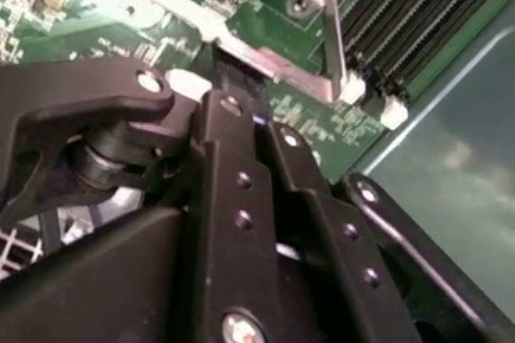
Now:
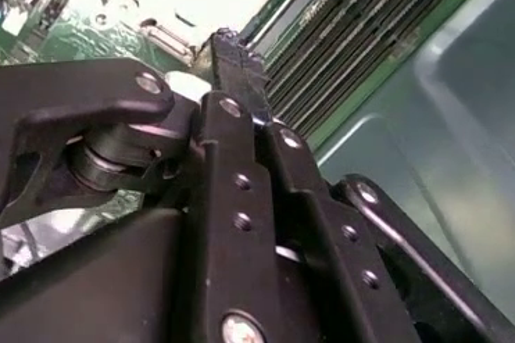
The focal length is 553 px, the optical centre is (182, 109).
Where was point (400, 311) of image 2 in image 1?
on the gripper
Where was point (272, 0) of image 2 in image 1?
out of view
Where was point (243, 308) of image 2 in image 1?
on the gripper
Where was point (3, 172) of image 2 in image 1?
on the gripper
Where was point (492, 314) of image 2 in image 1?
on the gripper
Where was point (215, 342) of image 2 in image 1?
on the gripper
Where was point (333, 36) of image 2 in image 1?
out of view
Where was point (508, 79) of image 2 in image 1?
out of view
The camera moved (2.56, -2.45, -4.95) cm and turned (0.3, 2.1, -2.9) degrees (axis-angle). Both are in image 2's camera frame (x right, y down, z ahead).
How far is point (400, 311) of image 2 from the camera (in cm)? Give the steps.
Same point in image 1: it moves with the camera, so can't triangulate
Estimated depth ≈ 8.0 cm
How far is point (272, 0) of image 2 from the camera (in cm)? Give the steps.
Same point in image 1: out of view, so can't triangulate
Estimated depth ≈ 22.2 cm
